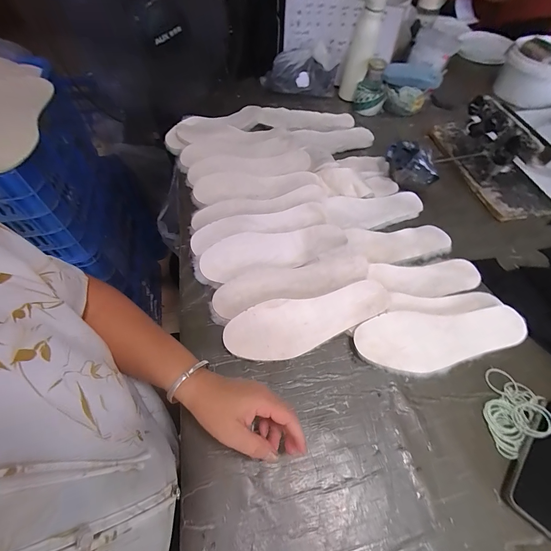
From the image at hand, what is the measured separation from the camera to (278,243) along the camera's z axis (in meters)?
0.535

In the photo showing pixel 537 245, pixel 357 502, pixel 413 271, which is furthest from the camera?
pixel 537 245

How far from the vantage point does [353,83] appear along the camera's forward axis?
845 mm

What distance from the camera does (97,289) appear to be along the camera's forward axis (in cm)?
35.1

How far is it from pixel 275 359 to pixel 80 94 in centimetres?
152.9

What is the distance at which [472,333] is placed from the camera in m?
0.447

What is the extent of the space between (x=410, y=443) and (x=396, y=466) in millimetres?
36

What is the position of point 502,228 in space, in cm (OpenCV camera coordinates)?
(47.6, -9.8, 61.1)

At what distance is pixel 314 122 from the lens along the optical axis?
0.791 metres

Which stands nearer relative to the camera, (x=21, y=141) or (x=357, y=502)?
(x=357, y=502)

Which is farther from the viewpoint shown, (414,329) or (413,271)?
(413,271)

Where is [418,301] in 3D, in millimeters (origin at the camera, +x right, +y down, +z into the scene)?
(237, 44, 484)

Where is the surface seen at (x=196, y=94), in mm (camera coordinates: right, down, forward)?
(-205, -468, 754)

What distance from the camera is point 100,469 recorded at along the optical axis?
229mm

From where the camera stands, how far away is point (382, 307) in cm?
46.5

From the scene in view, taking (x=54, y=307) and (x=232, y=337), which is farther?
(x=232, y=337)

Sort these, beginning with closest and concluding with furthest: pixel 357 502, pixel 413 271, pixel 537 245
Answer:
1. pixel 357 502
2. pixel 413 271
3. pixel 537 245

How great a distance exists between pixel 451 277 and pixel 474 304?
0.188 ft

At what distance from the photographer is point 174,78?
2.069 feet

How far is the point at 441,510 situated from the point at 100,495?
1.225 feet

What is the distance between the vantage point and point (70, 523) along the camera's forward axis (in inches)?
8.14

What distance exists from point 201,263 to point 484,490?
19.80 inches

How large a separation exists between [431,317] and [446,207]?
1.009 ft
